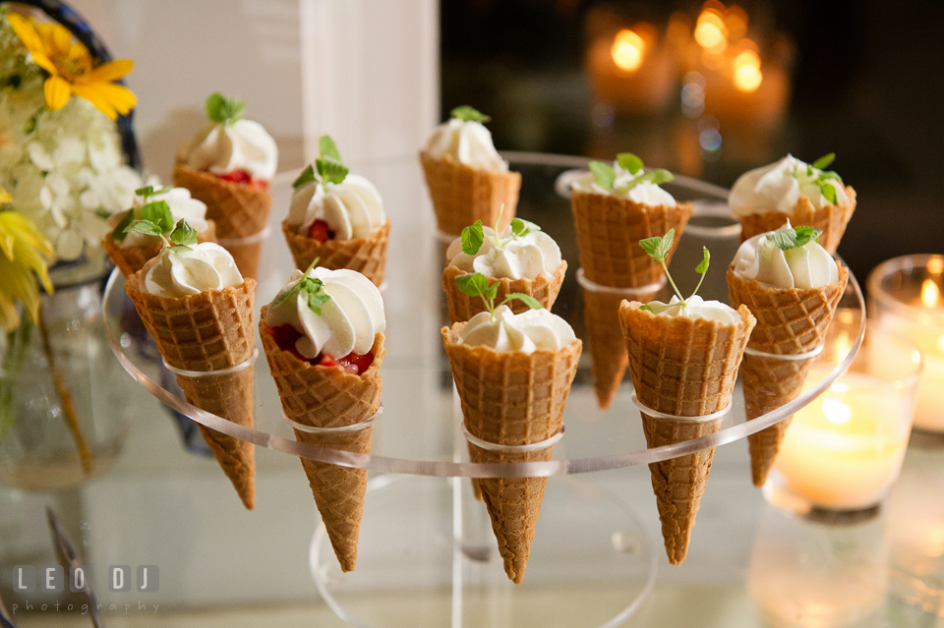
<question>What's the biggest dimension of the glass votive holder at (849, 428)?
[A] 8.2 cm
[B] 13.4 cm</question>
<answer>[A]</answer>
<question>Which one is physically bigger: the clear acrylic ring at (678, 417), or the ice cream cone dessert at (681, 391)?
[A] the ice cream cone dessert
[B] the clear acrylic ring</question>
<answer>[A]</answer>
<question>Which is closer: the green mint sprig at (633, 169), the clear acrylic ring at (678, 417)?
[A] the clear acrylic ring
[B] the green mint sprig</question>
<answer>[A]</answer>
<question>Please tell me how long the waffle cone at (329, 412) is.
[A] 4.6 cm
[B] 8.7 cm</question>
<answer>[B]</answer>
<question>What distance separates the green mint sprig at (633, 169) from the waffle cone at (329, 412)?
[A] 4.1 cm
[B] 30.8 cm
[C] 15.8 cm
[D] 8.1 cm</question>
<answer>[C]</answer>
